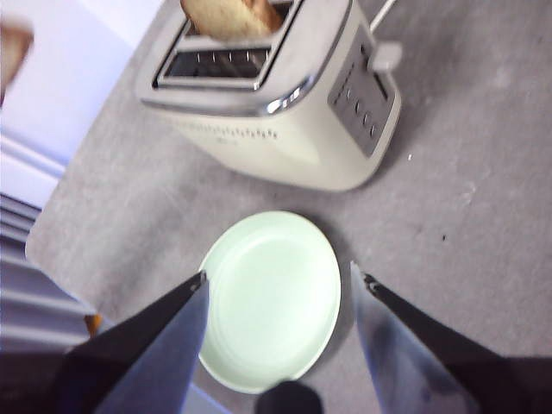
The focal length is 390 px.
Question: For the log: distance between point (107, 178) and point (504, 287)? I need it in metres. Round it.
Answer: 0.66 m

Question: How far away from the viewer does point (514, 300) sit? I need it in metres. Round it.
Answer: 0.33 m

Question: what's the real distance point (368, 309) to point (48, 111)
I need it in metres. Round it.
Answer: 1.50 m

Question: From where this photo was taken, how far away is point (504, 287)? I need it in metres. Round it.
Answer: 0.34 m

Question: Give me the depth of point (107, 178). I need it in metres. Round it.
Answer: 0.73 m

